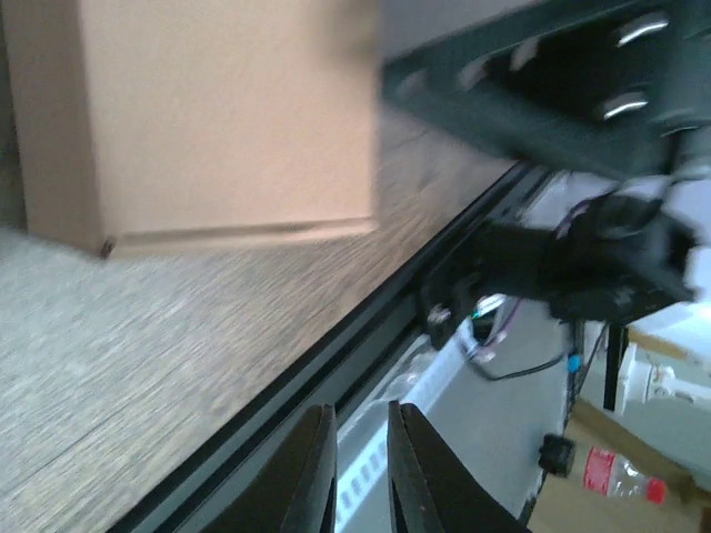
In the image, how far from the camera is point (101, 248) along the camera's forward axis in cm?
10.4

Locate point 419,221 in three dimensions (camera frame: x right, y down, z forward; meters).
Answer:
(0.043, -0.036, 0.319)

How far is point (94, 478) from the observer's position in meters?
0.162

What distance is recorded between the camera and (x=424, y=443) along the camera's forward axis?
0.237 feet

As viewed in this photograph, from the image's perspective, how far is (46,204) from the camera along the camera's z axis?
0.404 feet

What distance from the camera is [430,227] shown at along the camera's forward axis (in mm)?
333

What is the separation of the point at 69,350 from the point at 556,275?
0.975 ft

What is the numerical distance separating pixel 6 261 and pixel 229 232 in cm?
7.3

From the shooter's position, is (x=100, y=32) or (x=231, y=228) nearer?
(x=100, y=32)

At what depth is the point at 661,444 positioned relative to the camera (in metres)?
2.510

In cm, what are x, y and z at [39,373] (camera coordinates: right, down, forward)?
(-10.7, 3.5, 14.4)

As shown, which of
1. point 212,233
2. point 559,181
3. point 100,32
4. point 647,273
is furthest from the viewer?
point 559,181

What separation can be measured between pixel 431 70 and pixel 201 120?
70 millimetres

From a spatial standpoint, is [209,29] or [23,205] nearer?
[209,29]

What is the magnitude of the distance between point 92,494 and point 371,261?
0.183m

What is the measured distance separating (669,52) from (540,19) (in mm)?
41

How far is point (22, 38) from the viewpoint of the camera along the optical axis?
0.116 m

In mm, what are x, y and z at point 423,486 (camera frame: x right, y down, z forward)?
(9, 31, 61)

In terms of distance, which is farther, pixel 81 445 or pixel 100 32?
pixel 81 445

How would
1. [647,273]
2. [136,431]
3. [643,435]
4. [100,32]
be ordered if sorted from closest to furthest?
[100,32], [136,431], [647,273], [643,435]

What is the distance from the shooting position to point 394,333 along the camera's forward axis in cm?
31.0

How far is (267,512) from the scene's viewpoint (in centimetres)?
5.4

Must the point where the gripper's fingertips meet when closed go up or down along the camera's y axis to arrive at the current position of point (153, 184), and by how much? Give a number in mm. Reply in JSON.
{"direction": "up", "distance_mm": 56}

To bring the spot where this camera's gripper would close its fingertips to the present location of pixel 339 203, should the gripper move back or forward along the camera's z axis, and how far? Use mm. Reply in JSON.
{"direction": "forward", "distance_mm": 61}

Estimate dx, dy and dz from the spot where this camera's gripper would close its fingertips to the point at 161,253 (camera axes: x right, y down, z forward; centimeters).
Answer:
(-5.2, -3.9, 1.7)

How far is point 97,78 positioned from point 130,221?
0.032 m

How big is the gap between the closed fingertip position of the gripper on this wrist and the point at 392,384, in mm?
222
